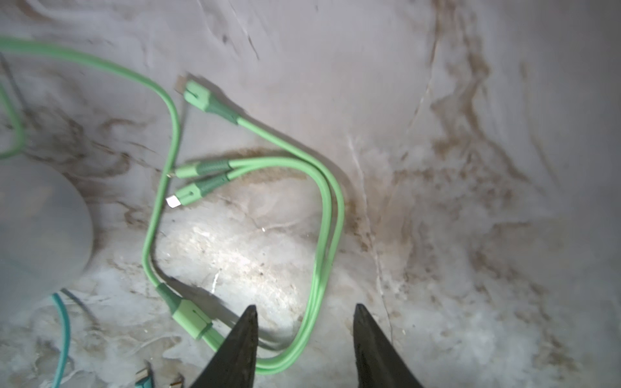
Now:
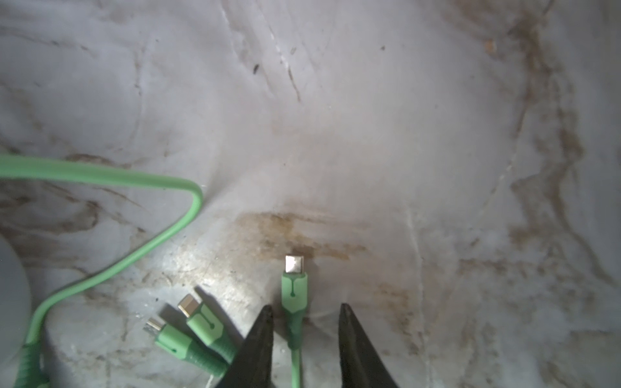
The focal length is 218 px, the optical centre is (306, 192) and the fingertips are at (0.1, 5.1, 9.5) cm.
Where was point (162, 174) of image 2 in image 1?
[167, 127]
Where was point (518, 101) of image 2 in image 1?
[430, 35]
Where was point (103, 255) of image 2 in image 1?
[134, 191]
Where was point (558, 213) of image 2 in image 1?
[473, 124]
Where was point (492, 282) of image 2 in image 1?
[422, 188]
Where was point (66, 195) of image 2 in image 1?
[107, 150]
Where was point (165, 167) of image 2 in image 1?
[169, 122]
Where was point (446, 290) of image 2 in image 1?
[385, 197]
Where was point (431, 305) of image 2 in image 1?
[374, 210]
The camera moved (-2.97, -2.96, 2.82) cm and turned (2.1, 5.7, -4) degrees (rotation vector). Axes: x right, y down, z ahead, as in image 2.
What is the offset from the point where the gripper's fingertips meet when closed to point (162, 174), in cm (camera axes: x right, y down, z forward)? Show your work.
Same point in image 1: (167, 127)
Lens distortion: small
Without the rotation = (167, 127) rotated by (-2.1, -5.7, 4) degrees = (141, 120)
Parallax in y = 120 - 174 = -54 px
Pixels from centre = 120 - 192 = -72 px
Depth = (focal length * move down - pixels from centre * move ahead) / parallax = (218 * (-2.96) - (-72) * 2.82) / (-54) = (-645.28 - (-203.04)) / (-54) = -442.24 / (-54) = 8.2 cm
Right of the camera = (x - centre x) * depth / focal length = (162 - 306) * 8.2 / 218 = -5.4 cm
Down from the camera = (y - centre y) * depth / focal length = (174 - 192) * 8.2 / 218 = -0.7 cm
Offset = (right, down, depth) - fingertips = (-5.4, -0.7, 8.2) - (0.1, 5.1, 9.5) = (-5.5, -5.8, -1.3) cm
Between the fingers? no
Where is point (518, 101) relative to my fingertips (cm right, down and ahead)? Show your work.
Same point in image 1: (430, 35)
Lens distortion: small
Without the rotation = (430, 35) rotated by (-2.1, -5.7, 4) degrees = (410, 62)
Parallax in x = 410 - 518 = -108 px
Pixels from centre = 410 - 306 = 104 px
Depth = (focal length * move right - pixels from centre * move ahead) / parallax = (218 * (-2.97) - 104 * 2.82) / (-108) = (-647.46 - 293.28) / (-108) = -940.74 / (-108) = 8.7 cm
Right of the camera: about 8.5 cm
Down from the camera: about -3.4 cm
Offset = (right, down, depth) - fingertips = (8.5, -3.4, 8.7) - (0.1, 5.1, 9.5) = (8.4, -8.5, -0.8) cm
Between the fingers? no
